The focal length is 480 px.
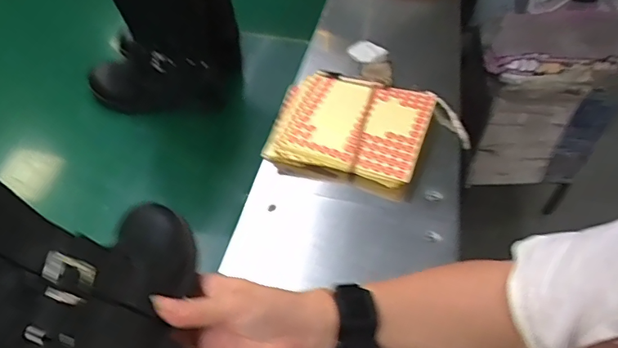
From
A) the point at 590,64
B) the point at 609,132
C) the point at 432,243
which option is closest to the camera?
the point at 432,243

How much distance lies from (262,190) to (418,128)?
0.219 metres

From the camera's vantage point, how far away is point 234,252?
551 mm

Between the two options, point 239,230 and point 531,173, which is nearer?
point 239,230

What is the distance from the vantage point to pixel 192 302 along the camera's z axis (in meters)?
0.356

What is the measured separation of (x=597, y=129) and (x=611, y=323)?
120.6 centimetres

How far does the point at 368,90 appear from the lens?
0.685 meters

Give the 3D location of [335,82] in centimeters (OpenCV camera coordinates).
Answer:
(3.8, -13.3, 69.0)

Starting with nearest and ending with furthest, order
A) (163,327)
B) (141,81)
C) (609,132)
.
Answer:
(163,327) < (141,81) < (609,132)

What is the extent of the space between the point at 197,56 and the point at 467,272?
43.0 cm

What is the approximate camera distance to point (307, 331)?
0.385 meters

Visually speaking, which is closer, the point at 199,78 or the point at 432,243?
the point at 432,243

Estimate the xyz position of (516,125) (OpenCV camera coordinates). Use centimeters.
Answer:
(56.2, -13.2, 129.8)

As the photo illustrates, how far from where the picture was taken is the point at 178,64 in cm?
63.2

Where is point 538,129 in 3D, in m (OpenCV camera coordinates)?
(0.627, -0.122, 1.309)

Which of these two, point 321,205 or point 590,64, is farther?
point 590,64

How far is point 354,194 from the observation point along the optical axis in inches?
23.31

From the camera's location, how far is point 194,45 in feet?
2.049

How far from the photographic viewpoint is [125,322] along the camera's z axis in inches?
12.41

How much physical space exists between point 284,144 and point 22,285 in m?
0.365

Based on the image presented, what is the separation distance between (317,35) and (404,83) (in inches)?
34.38

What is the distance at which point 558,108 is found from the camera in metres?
1.248

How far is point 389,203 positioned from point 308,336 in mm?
234
